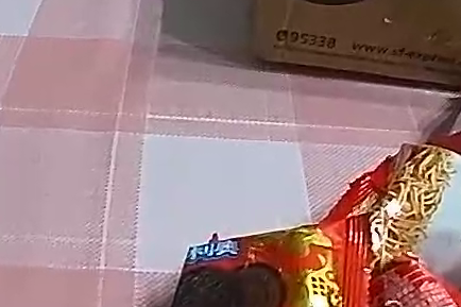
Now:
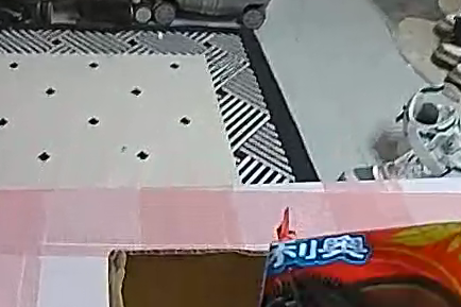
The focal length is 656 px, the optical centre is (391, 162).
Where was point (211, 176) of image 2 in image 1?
out of view
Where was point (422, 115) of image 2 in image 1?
out of view
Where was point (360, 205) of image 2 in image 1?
out of view
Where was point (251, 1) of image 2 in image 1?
out of view
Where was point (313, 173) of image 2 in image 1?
out of view
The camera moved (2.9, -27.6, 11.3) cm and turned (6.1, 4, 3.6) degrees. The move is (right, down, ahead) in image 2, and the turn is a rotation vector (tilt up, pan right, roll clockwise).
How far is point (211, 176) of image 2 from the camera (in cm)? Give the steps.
In image 1: out of view, so can't triangulate
Depth by eye ≈ 142.1 cm
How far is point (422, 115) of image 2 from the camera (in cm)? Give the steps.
In image 1: out of view, so can't triangulate
Depth by eye ≈ 167.8 cm
